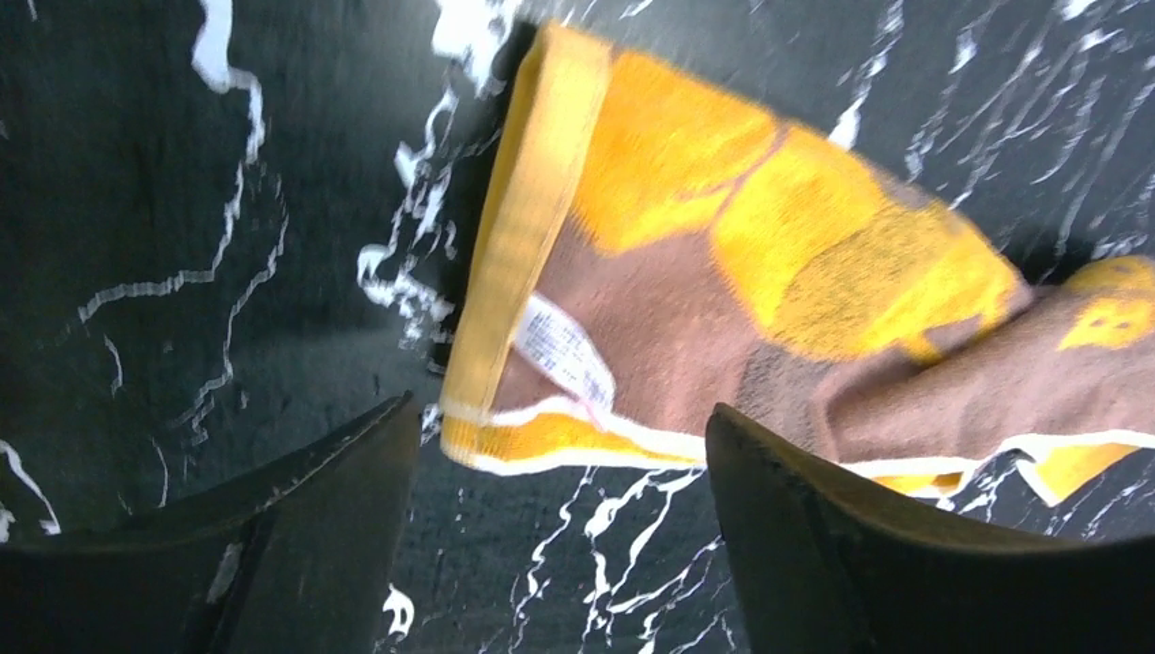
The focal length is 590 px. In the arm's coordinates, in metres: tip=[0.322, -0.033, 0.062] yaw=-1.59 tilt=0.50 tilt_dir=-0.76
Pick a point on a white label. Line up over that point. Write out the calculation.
White label: pixel (572, 354)
Spot straight below the gripper: (531, 359)
Offset right in the picture: about 0.013 m
Offset up in the picture: about -0.003 m
Picture right, in the arm's axes = (cos(yaw), sin(yaw)) = (cos(-1.59), sin(-1.59)) = (-0.019, -1.000)
Picture up, in the arm's axes = (-sin(yaw), cos(yaw)) = (1.000, -0.019)
Move = offset right * picture right + offset up * picture up = 0.013 * (-0.019, -1.000) + (-0.003) * (1.000, -0.019) = (-0.003, -0.013) m
Goal = tip + move = (0.322, -0.033) + (-0.003, -0.013) = (0.319, -0.046) m
Length of the move = sqrt((-0.003)^2 + (-0.013)^2) = 0.013 m
Already lined up (within 0.02 m)? 0.013 < 0.02, so yes
